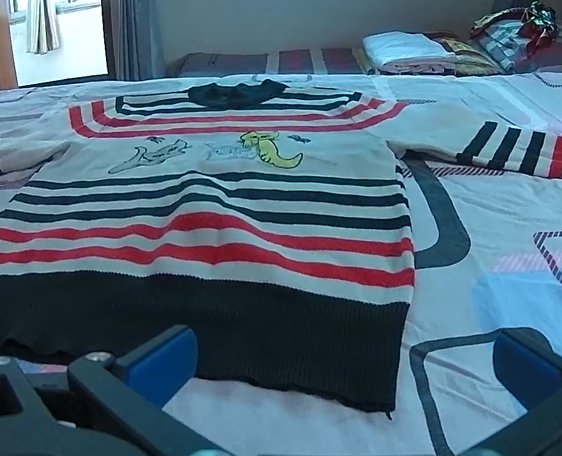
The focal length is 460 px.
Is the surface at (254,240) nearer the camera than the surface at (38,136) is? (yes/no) Yes
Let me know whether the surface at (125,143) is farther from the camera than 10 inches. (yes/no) Yes
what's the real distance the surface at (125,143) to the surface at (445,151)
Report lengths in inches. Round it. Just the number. 17
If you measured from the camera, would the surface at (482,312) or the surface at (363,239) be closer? surface at (482,312)
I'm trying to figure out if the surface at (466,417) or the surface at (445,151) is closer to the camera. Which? surface at (466,417)
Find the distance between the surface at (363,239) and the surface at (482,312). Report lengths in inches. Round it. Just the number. 5
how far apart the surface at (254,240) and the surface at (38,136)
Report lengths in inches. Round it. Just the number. 18
